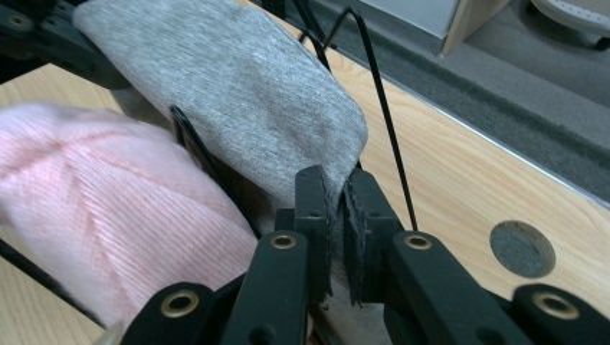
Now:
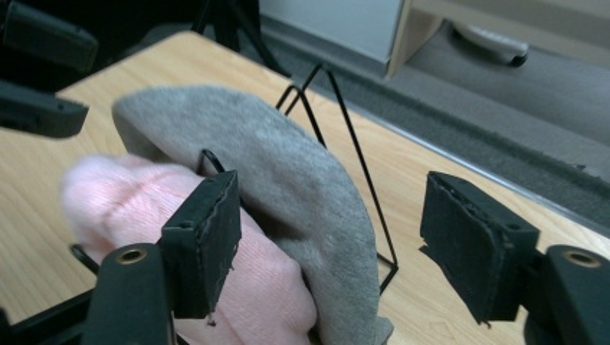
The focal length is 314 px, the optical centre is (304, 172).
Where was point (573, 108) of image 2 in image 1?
out of view
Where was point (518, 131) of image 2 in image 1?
[591, 126]
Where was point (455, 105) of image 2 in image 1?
[517, 91]
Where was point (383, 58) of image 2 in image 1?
[440, 33]
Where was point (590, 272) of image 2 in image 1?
on the gripper
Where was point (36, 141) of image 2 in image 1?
[61, 94]
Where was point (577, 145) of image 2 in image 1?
out of view
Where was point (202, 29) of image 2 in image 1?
out of view
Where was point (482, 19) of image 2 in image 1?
out of view
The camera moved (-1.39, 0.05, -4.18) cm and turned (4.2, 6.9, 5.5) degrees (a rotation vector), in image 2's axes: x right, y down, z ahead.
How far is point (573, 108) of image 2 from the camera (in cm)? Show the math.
In image 1: out of view, so can't triangulate
Estimated depth ≈ 131.2 cm
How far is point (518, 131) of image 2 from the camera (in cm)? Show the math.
In image 1: (591, 126)
Lens distortion: small
Corrected for the turn = (591, 126) rotated by (-4.2, -6.9, -5.5) degrees = (522, 130)
Disparity in x = 522 - 518 = 4 px, too small to triangulate
Estimated depth ≈ 122.7 cm
